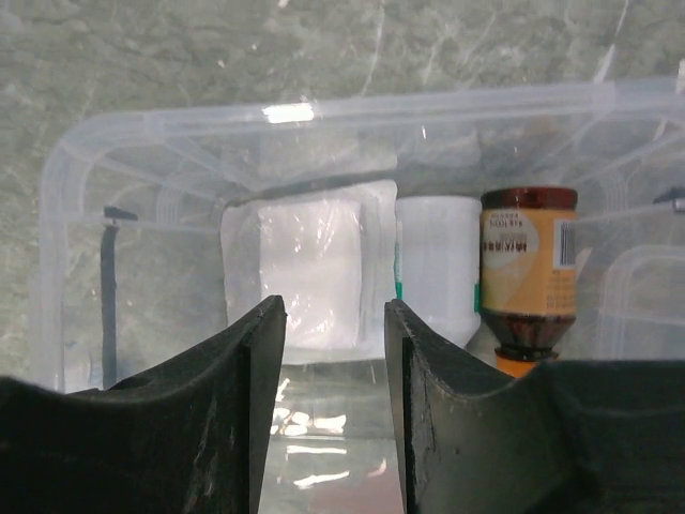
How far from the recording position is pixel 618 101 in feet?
0.392

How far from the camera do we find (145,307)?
10.41 inches

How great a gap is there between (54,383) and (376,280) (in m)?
0.137

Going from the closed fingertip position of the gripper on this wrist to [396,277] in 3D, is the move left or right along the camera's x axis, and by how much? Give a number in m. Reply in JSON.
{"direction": "right", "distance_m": 0.025}

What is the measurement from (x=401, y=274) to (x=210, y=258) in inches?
4.93

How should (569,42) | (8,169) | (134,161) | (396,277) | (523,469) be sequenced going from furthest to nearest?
(8,169)
(569,42)
(396,277)
(134,161)
(523,469)

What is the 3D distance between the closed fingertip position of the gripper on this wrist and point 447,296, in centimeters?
6.9

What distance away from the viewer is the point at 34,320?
0.274 meters

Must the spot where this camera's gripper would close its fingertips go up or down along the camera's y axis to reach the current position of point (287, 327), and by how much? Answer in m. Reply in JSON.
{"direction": "down", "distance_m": 0.021}

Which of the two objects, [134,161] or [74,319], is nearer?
[134,161]

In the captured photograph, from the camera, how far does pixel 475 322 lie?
0.659ft

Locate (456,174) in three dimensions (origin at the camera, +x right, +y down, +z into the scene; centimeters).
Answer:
(5.6, -4.2, 22.3)

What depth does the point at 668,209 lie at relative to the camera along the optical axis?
8.85 inches

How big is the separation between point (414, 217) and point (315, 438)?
0.145m

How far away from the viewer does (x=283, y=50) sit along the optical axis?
253 millimetres

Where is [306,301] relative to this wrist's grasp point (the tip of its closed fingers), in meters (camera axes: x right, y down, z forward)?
(-0.020, 0.008, 0.069)

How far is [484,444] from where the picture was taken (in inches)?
1.99

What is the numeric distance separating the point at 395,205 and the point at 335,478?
0.541ft

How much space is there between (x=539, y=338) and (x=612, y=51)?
16.5cm

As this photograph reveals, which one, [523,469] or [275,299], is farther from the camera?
[275,299]

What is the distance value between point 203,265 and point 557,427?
0.250 meters

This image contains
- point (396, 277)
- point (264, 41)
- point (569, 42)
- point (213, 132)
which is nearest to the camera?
point (213, 132)

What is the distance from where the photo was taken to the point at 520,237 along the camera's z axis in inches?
7.59

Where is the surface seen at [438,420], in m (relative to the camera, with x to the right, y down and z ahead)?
(0.013, 0.024, 0.060)

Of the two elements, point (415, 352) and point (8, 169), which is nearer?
point (415, 352)

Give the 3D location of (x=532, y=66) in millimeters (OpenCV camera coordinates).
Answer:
(102, -105, 235)

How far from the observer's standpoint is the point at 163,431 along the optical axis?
0.167 ft
